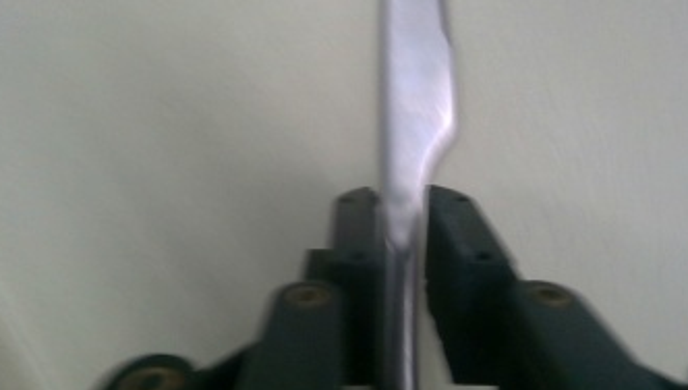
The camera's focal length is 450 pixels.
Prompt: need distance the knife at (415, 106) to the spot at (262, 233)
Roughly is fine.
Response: About 6 cm apart.

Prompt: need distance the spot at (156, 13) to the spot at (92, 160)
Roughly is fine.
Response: About 5 cm apart.

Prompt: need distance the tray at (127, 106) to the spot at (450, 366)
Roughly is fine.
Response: About 13 cm apart.

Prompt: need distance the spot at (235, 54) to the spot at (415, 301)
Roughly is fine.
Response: About 10 cm apart.

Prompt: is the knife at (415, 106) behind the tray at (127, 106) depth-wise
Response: No.

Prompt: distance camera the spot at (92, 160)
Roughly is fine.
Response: That's 15 cm.

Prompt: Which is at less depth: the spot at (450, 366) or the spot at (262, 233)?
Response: The spot at (450, 366) is closest.

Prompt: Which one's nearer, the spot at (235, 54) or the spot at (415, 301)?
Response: The closer one is the spot at (415, 301).

